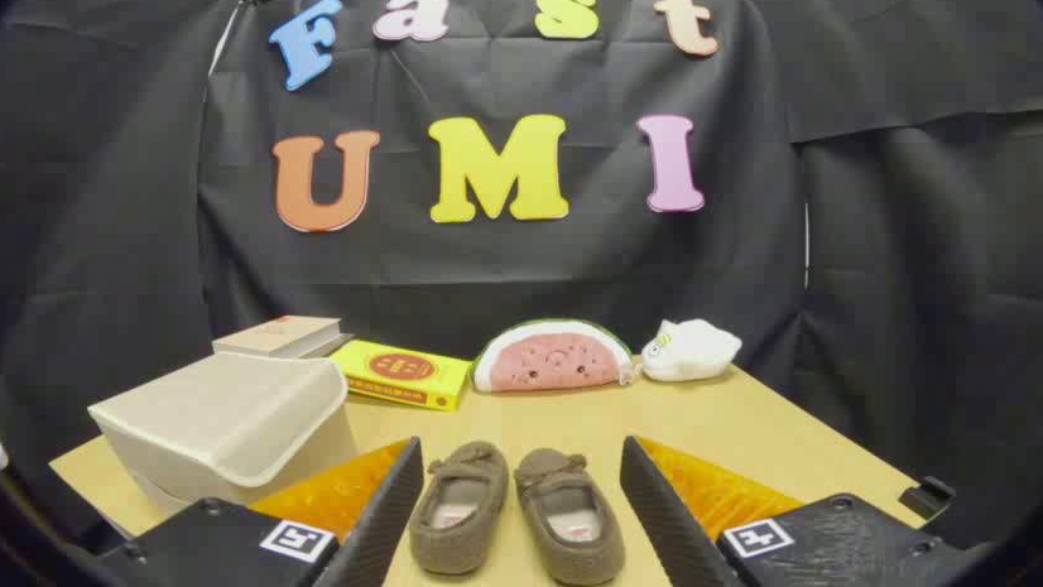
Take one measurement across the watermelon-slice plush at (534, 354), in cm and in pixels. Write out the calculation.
Real size ≈ 28.4 cm
Endpoints: (479, 357), (629, 351)
Size in pixels = sqrt((629 - 479)^2 + (357 - 351)^2) = 150 px
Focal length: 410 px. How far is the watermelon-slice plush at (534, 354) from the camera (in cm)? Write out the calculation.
Distance = focal length * real size / size in pixels = 410 * 28.4 / 150 = 77.6 cm
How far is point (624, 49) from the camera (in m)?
1.04
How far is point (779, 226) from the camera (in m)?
1.03
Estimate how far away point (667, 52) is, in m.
1.03
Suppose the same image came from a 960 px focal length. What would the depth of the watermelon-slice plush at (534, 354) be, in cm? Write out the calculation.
Distance = focal length * real size / size in pixels = 960 * 28.4 / 150 = 181.8 cm
